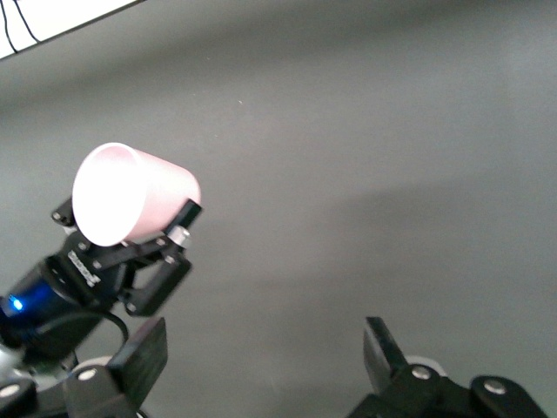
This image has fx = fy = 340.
the pink cup real width - 0.088 metres
